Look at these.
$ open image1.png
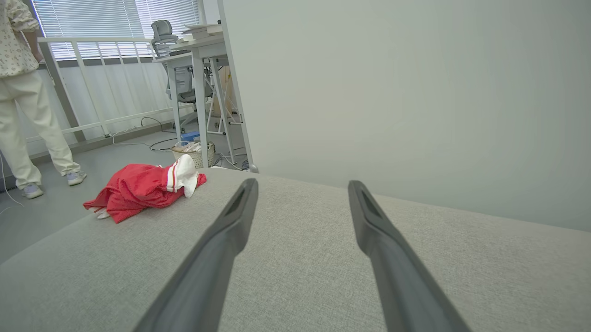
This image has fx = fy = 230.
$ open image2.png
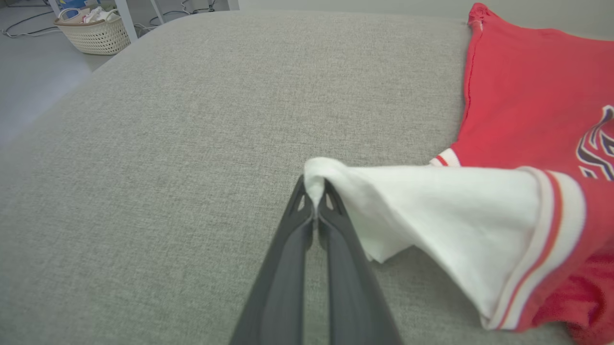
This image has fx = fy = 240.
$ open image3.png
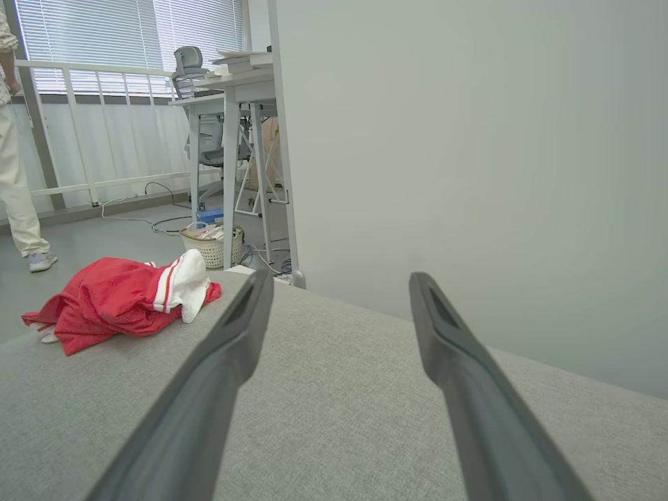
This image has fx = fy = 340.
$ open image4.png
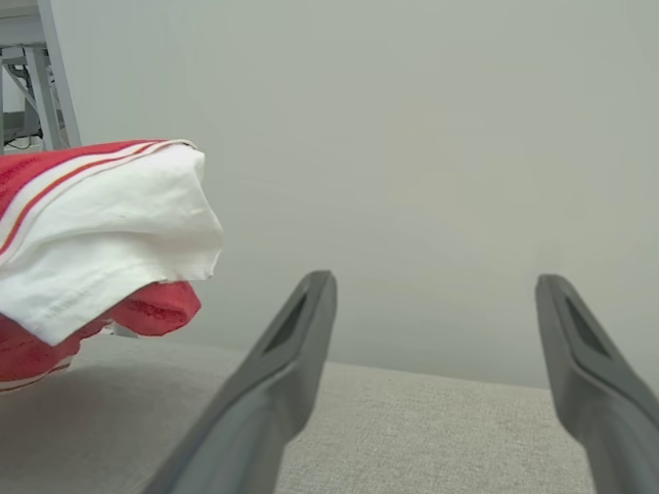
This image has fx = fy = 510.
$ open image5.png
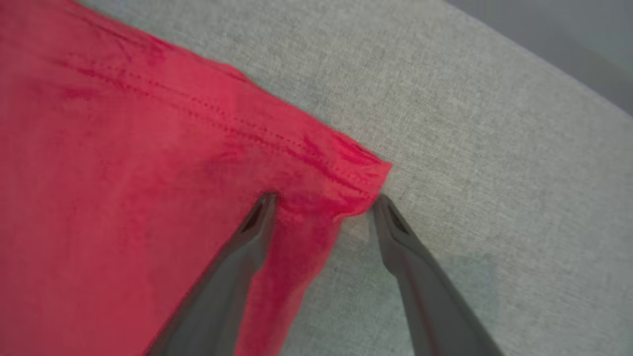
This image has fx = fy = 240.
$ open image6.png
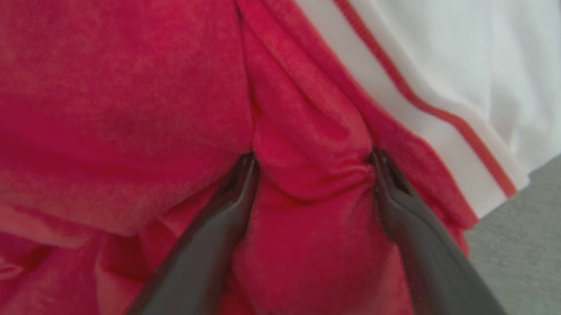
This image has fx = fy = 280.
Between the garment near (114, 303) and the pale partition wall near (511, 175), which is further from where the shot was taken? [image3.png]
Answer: The pale partition wall.
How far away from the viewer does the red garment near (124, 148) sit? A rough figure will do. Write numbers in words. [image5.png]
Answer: One hundred fourteen millimetres.
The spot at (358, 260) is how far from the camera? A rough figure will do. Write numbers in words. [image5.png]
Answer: One hundred seven millimetres.
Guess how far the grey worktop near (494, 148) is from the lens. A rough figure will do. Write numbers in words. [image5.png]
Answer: One hundred ten millimetres.
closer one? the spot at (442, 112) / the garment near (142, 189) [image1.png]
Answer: The garment near (142, 189).
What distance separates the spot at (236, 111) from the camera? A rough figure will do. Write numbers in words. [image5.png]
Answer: One hundred fourteen millimetres.
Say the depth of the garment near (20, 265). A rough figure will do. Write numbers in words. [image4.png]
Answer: Two hundred eighty-one millimetres.
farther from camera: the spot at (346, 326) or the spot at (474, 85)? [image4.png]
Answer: The spot at (346, 326).
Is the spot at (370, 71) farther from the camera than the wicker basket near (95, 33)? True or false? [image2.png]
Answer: False.
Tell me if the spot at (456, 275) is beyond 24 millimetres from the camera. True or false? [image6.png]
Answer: True.
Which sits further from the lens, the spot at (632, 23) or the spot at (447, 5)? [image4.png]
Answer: The spot at (447, 5).
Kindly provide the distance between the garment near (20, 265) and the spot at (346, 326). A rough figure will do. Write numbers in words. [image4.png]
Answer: Four hundred sixty-seven millimetres.
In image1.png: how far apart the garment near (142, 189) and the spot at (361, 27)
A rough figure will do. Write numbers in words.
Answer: Five hundred seventy-two millimetres.
